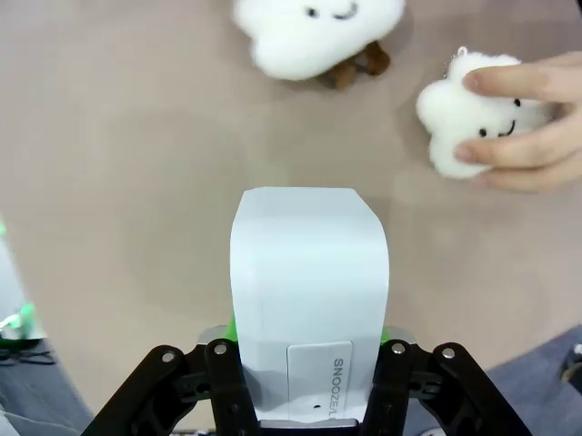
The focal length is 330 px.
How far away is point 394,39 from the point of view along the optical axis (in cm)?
17.1

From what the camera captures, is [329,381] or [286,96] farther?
[286,96]

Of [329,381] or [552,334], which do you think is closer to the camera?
[329,381]

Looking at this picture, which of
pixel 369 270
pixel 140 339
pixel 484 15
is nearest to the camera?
pixel 369 270

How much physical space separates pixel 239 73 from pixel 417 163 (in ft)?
0.411

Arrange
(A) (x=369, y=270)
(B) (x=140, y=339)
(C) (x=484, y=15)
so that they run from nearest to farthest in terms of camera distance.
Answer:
(A) (x=369, y=270) → (C) (x=484, y=15) → (B) (x=140, y=339)

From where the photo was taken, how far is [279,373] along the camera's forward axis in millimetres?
100

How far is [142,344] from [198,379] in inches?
7.33

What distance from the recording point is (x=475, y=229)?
0.202m

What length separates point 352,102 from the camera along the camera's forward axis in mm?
190

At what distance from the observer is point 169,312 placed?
236mm

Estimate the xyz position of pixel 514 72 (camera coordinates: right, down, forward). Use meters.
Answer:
(0.109, -0.075, 0.119)

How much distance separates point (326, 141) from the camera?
200 mm

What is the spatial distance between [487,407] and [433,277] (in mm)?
151

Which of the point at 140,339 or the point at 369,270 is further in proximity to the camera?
the point at 140,339

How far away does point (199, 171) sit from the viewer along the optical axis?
0.209 metres

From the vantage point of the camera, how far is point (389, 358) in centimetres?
9.8

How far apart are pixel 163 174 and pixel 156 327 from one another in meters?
0.120

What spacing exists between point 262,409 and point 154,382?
0.131 ft

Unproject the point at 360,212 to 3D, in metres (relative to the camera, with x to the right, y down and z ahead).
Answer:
(0.024, -0.005, 0.105)

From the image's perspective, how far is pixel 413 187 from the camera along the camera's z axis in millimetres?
204

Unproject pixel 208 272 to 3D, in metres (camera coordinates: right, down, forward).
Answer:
(-0.053, 0.031, 0.224)

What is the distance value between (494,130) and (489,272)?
0.106 metres
